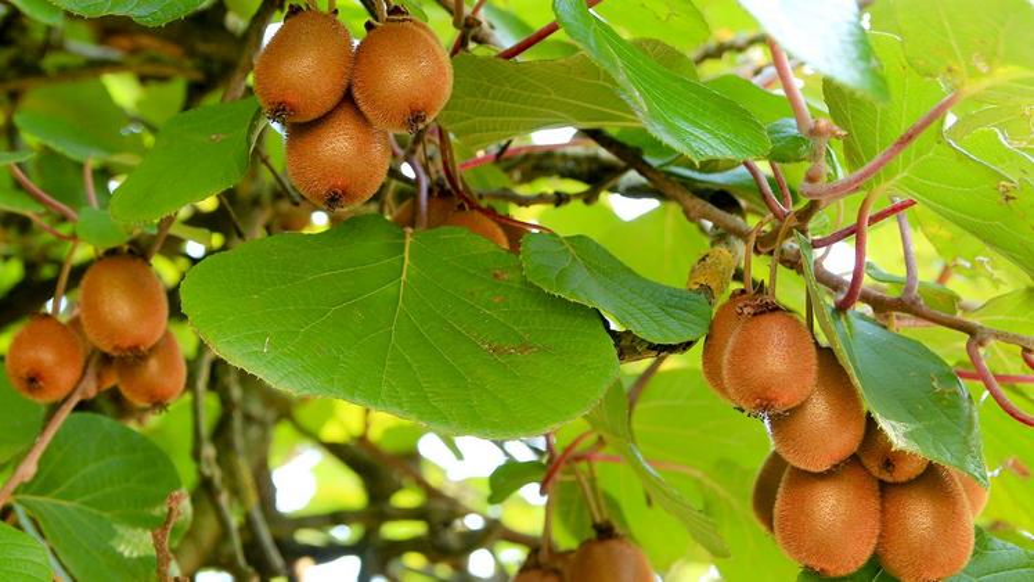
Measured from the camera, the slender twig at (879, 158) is 954 mm away.
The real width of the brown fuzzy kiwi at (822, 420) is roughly 51 mm.
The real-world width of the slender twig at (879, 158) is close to 6 mm.
